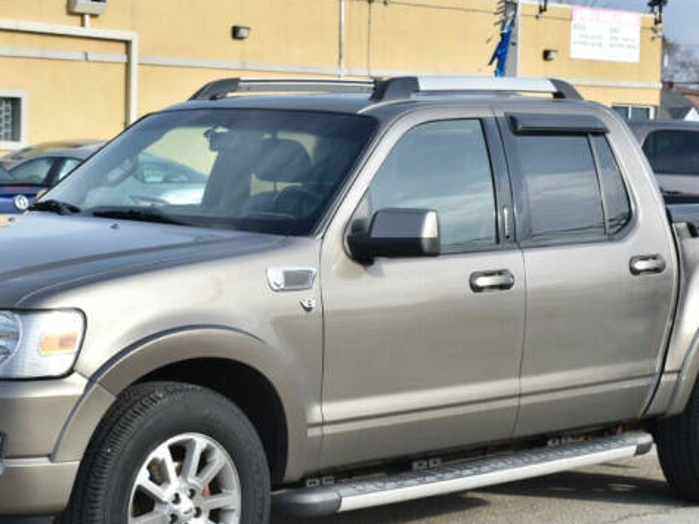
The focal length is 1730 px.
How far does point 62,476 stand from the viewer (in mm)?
5262

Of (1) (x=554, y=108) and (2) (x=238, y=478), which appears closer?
(2) (x=238, y=478)

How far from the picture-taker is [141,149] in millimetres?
7114

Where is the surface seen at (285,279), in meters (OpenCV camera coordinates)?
(-0.22, 0.06, 5.98)

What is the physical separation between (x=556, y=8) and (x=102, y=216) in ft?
134

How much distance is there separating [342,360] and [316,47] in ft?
113

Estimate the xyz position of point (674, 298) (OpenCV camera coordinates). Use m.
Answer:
(1.41, 0.16, 7.52)

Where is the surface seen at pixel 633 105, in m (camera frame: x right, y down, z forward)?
(8.04, -4.44, 49.42)

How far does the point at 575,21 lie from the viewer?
46.9 m

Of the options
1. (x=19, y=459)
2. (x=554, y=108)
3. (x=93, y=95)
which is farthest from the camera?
(x=93, y=95)

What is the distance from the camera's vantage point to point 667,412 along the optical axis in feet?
24.7

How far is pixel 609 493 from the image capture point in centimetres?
816

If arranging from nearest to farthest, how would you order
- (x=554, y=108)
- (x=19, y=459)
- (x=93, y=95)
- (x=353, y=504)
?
(x=19, y=459)
(x=353, y=504)
(x=554, y=108)
(x=93, y=95)

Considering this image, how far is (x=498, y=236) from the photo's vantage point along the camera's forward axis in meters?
6.83

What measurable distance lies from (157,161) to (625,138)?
2093 millimetres

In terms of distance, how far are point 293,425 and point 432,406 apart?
693 millimetres

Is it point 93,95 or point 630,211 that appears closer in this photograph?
point 630,211

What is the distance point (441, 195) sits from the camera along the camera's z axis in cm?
670

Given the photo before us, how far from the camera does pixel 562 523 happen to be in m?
7.44

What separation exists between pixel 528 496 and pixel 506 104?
1965 millimetres

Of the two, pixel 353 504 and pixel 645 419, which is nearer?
pixel 353 504

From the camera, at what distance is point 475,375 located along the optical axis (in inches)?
261

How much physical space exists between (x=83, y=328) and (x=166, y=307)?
34 cm
